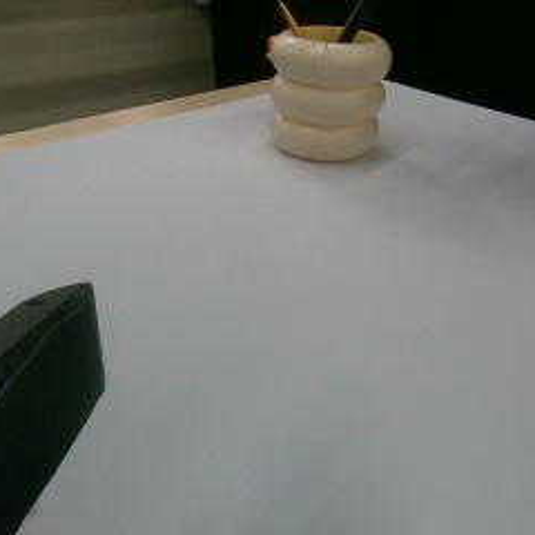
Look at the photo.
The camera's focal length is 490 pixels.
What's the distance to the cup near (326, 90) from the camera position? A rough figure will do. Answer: About 39 centimeters from the camera.
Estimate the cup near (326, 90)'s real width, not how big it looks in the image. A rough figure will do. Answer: Probably around 10 centimeters.
